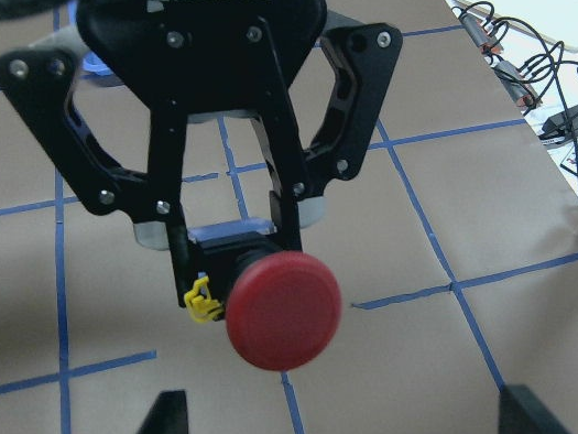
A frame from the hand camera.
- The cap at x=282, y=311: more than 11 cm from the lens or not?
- yes
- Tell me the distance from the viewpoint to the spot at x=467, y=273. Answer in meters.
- 0.656 m.
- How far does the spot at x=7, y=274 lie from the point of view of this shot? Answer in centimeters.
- Depth: 63.9 cm.
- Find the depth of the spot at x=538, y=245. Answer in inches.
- It's roughly 26.9 in from the lens.
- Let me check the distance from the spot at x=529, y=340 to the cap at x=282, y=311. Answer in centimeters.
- I'd say 54.8 cm.
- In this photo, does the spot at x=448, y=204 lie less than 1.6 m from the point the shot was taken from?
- yes
